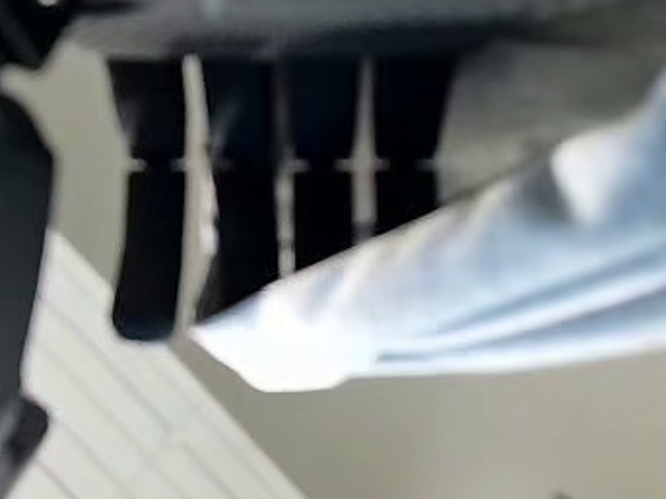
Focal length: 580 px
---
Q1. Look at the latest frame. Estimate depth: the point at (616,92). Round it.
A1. 3 inches

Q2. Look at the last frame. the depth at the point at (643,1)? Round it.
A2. 3 inches

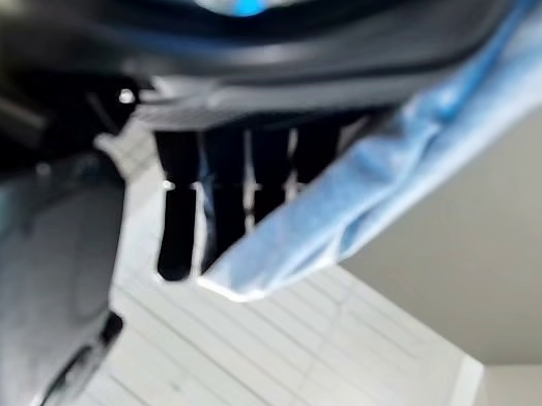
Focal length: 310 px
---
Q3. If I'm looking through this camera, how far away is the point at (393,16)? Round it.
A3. 2 inches

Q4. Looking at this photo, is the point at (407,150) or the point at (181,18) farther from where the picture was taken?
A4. The point at (407,150)

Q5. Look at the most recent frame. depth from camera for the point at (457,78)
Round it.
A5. 3 inches

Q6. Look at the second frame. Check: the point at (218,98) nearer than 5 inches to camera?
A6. Yep

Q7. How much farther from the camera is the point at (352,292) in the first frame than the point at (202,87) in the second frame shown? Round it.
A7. 1 inch

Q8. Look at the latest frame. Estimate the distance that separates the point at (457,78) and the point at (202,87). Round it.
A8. 2 inches

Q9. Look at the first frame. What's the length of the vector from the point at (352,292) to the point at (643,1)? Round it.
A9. 2 inches

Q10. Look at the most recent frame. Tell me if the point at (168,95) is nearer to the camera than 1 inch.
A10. Nope

